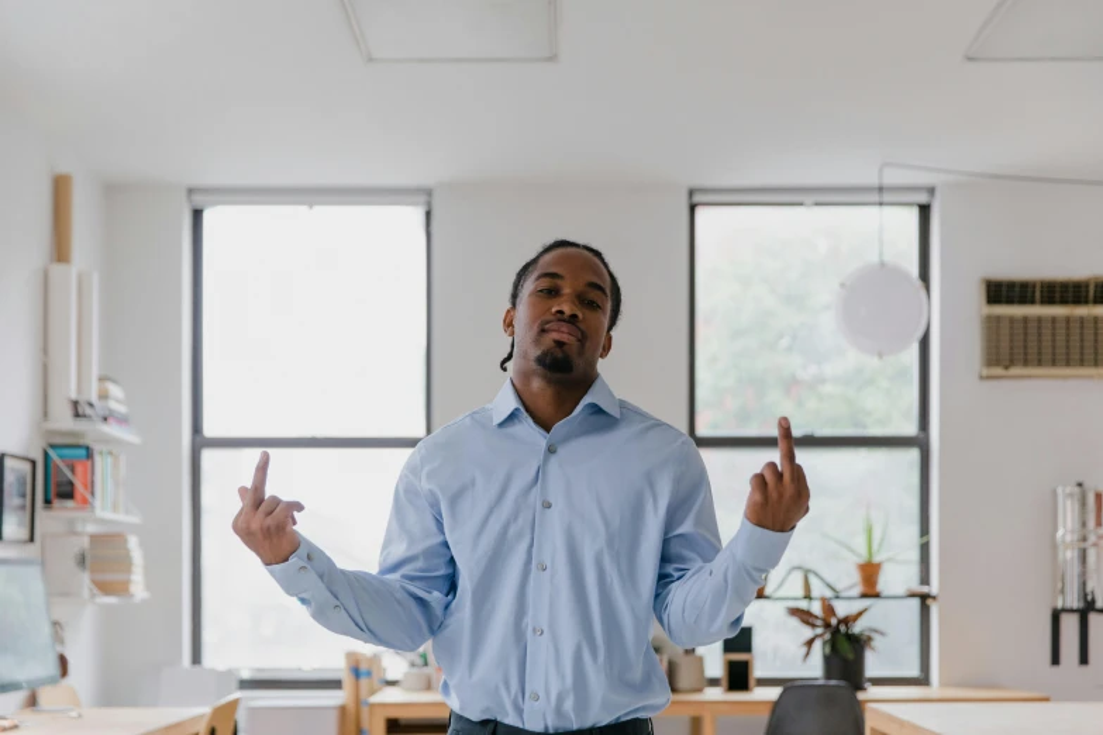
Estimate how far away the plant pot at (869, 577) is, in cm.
587.5
